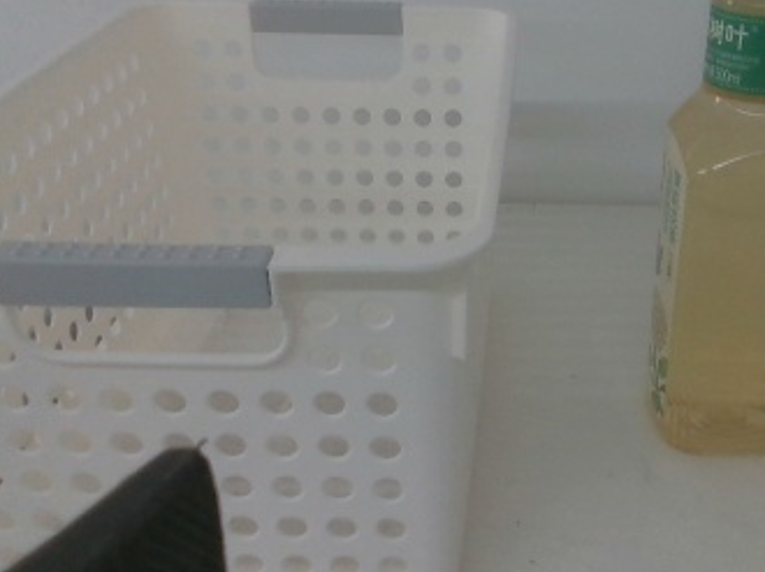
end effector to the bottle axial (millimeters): 232
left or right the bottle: right
